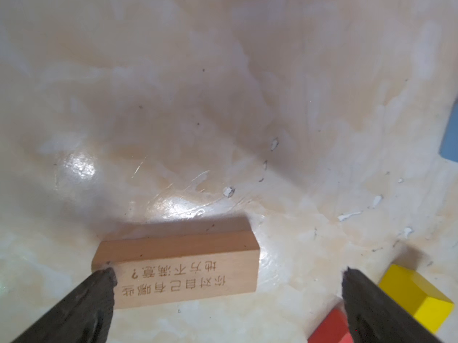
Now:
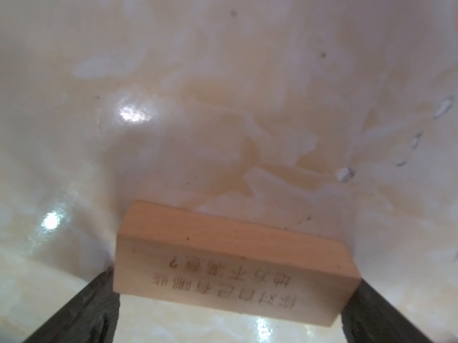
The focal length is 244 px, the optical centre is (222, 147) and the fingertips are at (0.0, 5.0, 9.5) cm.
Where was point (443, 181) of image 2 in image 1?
[289, 187]
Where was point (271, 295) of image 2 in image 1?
[207, 279]
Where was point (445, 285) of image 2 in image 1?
[315, 257]
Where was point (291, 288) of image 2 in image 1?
[218, 269]
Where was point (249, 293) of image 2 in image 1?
[192, 282]
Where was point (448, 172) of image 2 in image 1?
[290, 181]
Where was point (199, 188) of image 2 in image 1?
[137, 219]
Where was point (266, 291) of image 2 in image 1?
[203, 277]
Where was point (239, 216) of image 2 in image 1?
[166, 233]
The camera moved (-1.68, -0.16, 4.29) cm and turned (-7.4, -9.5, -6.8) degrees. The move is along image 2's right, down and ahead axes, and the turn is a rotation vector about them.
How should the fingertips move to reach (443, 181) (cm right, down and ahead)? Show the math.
Same point in image 1: (289, 187)
Lens distortion: small
With the camera's turn undone = (289, 187) rotated by (7.4, 9.5, 6.8) degrees = (330, 167)
Shift in x = 330 − 443 = -113 px
Pixels from centre = 330 − 222 = 108 px
Depth = (focal length × move right − pixels from centre × move ahead) / shift = (244 × (-1.68) − 108 × 4.29) / (-113) = (-409.92 − 463.32) / (-113) = -873.24 / (-113) = 7.7 cm
Right of the camera = (x − centre x) × depth / focal length = (443 − 222) × 7.7 / 244 = 7.0 cm
Down from the camera = (y − centre y) × depth / focal length = (181 − 147) × 7.7 / 244 = 1.1 cm
Offset = (right, down, depth) − fingertips = (7.0, 1.1, 7.7) − (0.0, 5.0, 9.5) = (7.0, -3.9, -1.8) cm
Would the fingertips close on that exact spot? no
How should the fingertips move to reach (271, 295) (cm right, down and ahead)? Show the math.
Same point in image 1: (207, 279)
Lens distortion: small
With the camera's turn undone = (207, 279) rotated by (7.4, 9.5, 6.8) degrees = (234, 240)
Shift in y = 240 − 295 = -55 px
Pixels from centre = 240 − 147 = 93 px
Depth = (focal length × move down − pixels from centre × move ahead) / shift = (244 × (-0.16) − 93 × 4.29) / (-55) = (-39.04 − 398.97) / (-55) = -438.01 / (-55) = 8.0 cm
Right of the camera ≈ 1.6 cm
Down from the camera ≈ 4.5 cm
Offset = (right, down, depth) − fingertips = (1.6, 4.5, 8.0) − (0.0, 5.0, 9.5) = (1.6, -0.5, -1.5) cm
Would the fingertips close on that exact spot? maybe
